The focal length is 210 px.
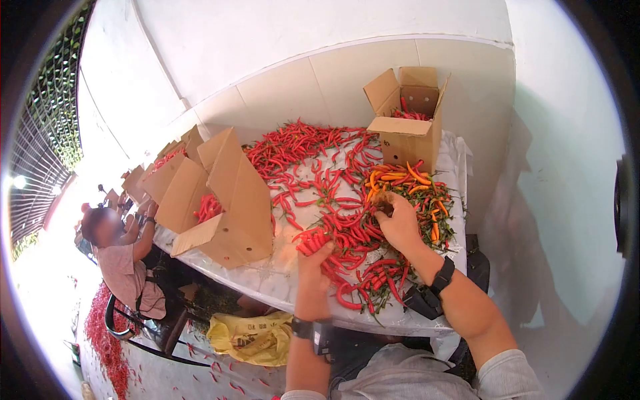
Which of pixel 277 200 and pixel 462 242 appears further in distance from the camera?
pixel 277 200

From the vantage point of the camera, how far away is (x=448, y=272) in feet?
0.871

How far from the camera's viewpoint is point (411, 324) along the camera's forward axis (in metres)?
0.300

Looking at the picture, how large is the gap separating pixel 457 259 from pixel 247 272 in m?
0.499

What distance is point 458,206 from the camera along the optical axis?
0.426 metres

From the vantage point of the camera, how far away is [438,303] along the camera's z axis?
27.4 centimetres

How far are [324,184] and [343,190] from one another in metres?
0.073

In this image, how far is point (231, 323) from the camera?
32.98 inches

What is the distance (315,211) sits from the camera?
1.861 ft

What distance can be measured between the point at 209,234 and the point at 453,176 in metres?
0.621

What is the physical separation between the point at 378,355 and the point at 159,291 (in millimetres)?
1084

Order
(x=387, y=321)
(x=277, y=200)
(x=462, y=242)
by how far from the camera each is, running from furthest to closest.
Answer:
(x=277, y=200)
(x=462, y=242)
(x=387, y=321)

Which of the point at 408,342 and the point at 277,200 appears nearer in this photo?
the point at 408,342

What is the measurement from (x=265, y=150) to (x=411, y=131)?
0.664m

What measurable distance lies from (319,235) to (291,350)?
23.2 cm

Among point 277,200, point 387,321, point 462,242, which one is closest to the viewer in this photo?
point 387,321

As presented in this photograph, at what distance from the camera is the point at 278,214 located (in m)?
0.603

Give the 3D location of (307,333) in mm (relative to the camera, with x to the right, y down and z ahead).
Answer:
(-20, 228, 316)

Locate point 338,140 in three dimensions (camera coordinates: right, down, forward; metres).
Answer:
(0.075, -0.260, 0.778)

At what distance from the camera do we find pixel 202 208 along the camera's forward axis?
17.94 inches

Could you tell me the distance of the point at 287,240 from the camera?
0.525 m

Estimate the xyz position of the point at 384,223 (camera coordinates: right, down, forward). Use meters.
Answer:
(0.114, 0.031, 0.345)
